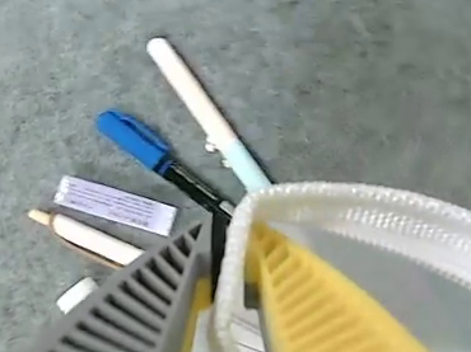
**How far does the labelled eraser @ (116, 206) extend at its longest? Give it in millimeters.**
around 58 mm

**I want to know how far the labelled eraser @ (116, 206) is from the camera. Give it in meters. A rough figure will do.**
around 0.28 m

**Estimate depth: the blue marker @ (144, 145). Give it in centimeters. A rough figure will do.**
around 28 cm

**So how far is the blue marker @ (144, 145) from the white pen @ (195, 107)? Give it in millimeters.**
around 32 mm

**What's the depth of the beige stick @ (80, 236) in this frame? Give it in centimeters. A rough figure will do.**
around 28 cm

